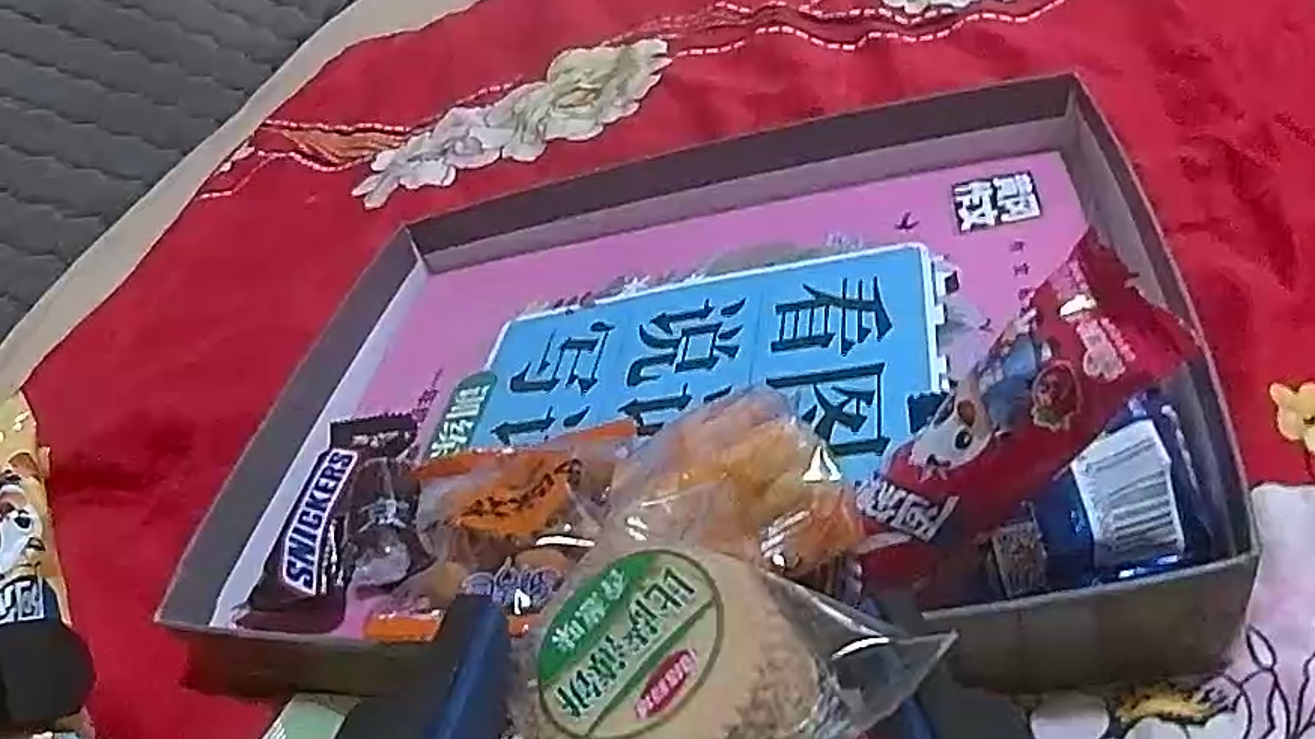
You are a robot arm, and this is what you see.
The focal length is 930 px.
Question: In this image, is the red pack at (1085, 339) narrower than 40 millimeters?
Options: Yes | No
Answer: Yes

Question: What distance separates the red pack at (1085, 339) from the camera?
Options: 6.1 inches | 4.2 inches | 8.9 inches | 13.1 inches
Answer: 6.1 inches

